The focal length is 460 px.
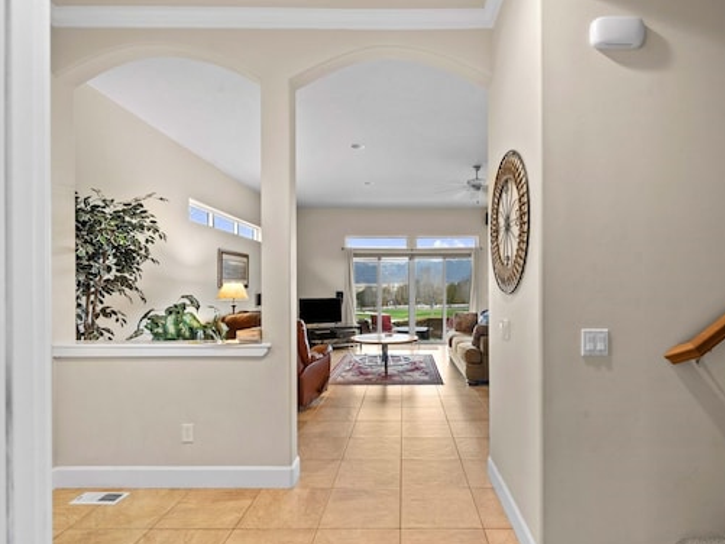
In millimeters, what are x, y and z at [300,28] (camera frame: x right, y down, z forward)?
(-380, -1531, 2955)

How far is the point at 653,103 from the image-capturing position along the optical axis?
194 cm

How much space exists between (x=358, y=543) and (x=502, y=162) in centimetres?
217

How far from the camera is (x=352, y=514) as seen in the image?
2557 mm

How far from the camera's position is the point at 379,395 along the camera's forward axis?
529 centimetres

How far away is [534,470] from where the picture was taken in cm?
202

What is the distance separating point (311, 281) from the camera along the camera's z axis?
9790mm

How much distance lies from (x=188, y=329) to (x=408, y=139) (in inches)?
133

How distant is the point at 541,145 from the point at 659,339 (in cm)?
100

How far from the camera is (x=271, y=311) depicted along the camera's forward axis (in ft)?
9.56

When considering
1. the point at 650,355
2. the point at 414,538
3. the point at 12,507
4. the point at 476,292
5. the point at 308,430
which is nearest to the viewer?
the point at 12,507

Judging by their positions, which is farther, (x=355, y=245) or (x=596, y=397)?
(x=355, y=245)

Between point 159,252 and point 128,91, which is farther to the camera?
point 159,252

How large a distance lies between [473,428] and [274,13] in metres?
3.53

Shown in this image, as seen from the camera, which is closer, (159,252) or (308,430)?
(308,430)

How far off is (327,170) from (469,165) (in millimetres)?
2040

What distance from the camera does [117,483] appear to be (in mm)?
2969

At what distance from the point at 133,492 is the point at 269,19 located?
304cm

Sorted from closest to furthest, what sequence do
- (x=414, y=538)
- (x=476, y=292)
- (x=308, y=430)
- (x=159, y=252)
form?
(x=414, y=538)
(x=308, y=430)
(x=159, y=252)
(x=476, y=292)

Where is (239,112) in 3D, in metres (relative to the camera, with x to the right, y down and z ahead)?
(-1.20, -1.58, 4.70)

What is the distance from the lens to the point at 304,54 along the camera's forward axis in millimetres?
2959

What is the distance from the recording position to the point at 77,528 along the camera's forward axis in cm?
254

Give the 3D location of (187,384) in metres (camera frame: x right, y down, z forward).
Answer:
(-1.08, 0.70, 2.95)
